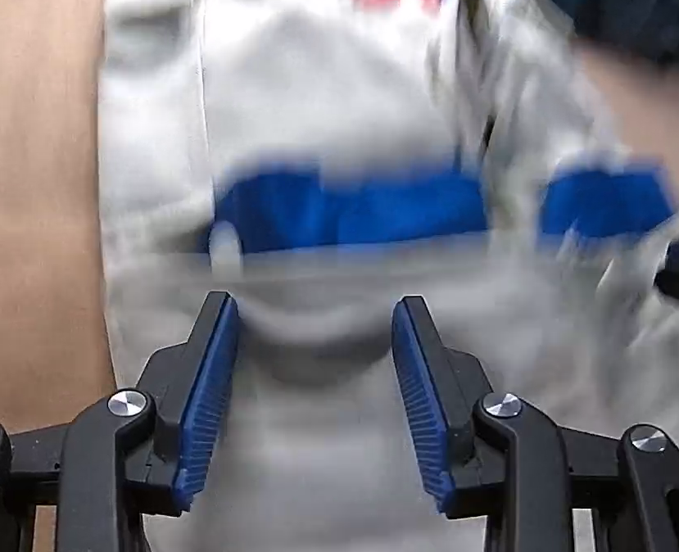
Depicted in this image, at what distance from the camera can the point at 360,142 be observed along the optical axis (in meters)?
0.180

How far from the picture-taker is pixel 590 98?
299 mm

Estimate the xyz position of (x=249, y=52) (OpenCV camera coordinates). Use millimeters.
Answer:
(-35, -86, 180)

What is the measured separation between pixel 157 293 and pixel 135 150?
0.182 ft

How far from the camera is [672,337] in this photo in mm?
216

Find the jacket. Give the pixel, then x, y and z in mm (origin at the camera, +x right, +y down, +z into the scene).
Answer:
[327,88], at (-4, -72, 185)

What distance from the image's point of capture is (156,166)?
0.153 meters

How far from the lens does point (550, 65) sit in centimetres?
26.1

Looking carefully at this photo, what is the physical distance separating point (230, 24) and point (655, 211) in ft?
0.795

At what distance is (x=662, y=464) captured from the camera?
0.064 m

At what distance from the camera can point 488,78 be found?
0.229 meters

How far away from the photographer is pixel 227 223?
0.146m

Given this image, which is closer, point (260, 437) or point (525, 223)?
point (260, 437)

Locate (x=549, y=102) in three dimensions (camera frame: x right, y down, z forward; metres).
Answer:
(0.120, -0.093, 0.255)

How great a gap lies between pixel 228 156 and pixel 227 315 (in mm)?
65

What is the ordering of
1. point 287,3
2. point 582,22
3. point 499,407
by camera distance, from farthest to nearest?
point 582,22
point 287,3
point 499,407

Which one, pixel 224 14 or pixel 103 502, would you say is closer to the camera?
pixel 103 502
